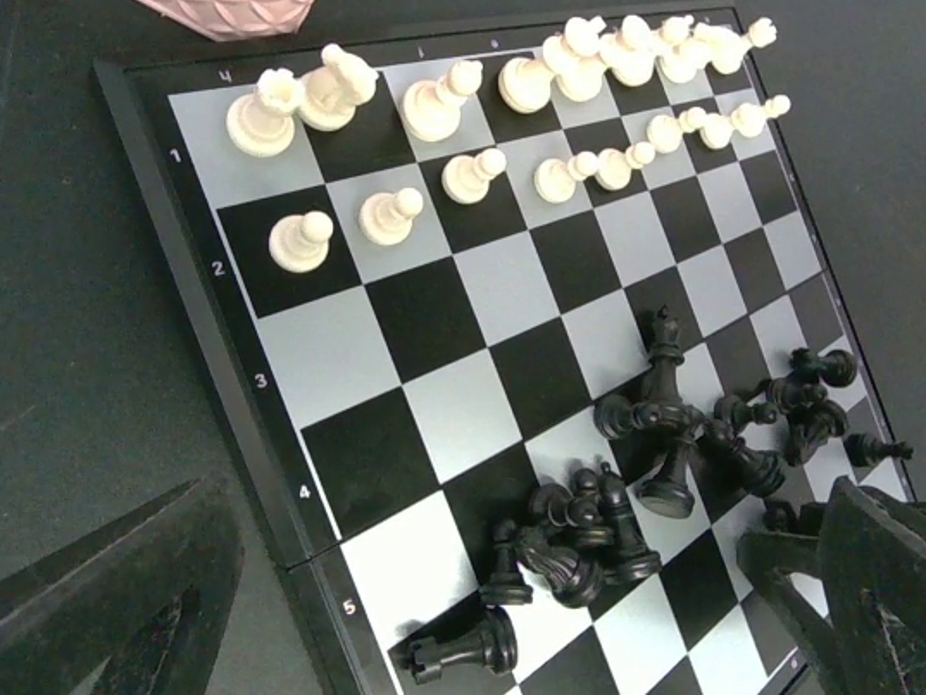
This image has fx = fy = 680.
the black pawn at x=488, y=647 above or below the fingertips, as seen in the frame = Below.
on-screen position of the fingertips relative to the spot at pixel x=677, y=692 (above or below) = Above.
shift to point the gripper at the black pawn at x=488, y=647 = Left by 0.012 m, down by 0.098 m.
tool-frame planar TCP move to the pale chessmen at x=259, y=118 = Left by 0.074 m, up by 0.034 m.
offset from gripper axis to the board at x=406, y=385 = Left by 0.038 m, down by 0.042 m.
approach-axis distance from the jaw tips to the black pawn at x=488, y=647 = 0.051 m.
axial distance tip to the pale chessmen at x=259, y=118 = 0.108 m.
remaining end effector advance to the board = 0.095 m.
